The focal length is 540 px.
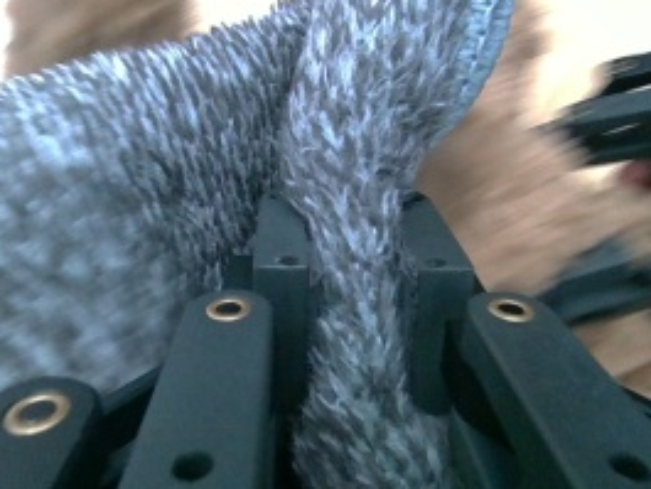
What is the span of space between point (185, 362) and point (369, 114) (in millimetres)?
54

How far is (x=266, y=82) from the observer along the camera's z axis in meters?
0.114

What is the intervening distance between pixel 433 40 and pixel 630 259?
7.8 cm

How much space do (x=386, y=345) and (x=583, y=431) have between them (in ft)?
0.108

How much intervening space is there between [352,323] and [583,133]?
0.412 feet

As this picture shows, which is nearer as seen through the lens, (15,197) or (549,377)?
(549,377)

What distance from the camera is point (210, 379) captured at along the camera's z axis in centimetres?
6.2

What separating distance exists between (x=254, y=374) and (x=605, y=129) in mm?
148

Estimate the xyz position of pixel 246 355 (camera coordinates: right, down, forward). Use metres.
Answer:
(-0.010, 0.014, 0.066)

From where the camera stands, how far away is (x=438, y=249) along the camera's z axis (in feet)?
0.286

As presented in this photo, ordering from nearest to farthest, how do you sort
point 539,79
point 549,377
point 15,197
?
1. point 549,377
2. point 15,197
3. point 539,79

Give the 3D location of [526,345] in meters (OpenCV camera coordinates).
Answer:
(0.026, 0.013, 0.069)

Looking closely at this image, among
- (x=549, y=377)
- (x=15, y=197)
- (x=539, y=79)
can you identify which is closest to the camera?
(x=549, y=377)

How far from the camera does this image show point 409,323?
0.278ft

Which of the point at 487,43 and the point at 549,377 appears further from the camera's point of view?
the point at 487,43

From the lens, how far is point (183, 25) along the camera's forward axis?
0.994 feet

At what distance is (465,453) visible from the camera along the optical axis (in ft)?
0.242

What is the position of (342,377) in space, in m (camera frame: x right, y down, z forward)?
(0.003, 0.020, 0.082)

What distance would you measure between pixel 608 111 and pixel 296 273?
0.131 metres

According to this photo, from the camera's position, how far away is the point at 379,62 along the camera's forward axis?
9.7 centimetres

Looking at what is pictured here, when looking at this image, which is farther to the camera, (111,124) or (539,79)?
(539,79)

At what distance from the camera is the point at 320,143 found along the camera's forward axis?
3.73 inches

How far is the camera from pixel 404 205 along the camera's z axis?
0.327 ft
